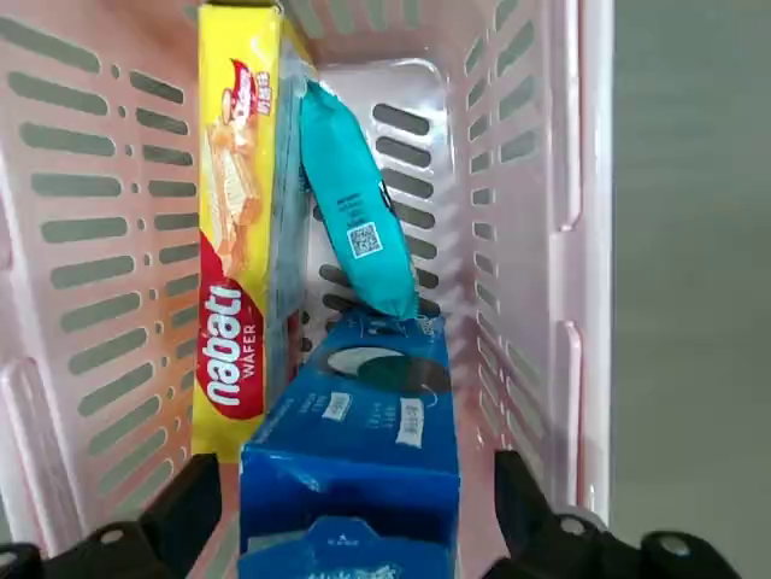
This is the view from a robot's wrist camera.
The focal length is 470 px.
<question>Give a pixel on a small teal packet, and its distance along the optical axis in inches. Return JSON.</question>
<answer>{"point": [354, 228], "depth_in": 9.3}</answer>
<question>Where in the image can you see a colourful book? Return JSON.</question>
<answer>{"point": null}</answer>
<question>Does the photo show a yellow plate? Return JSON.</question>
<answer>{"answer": false}</answer>
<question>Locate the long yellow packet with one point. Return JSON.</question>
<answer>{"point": [236, 218]}</answer>
